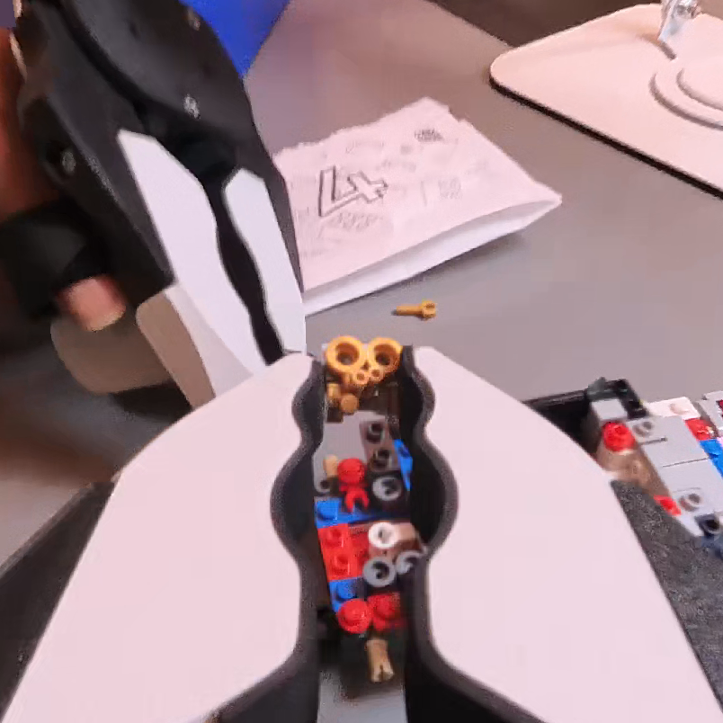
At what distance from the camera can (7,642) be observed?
0.07m

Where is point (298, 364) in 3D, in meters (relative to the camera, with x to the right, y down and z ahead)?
(-0.011, 0.001, 0.121)

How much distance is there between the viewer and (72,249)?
0.610 ft

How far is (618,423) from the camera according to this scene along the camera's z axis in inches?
7.78

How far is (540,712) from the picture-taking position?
0.06m

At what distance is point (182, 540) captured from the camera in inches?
3.33

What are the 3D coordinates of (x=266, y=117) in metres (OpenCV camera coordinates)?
(-0.049, -0.123, 0.381)

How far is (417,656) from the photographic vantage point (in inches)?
2.79

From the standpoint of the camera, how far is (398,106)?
39.1cm

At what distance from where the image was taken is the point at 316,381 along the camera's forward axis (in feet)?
0.39

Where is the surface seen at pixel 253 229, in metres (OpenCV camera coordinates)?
(-0.033, -0.038, 0.220)

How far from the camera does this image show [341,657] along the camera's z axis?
0.17 m
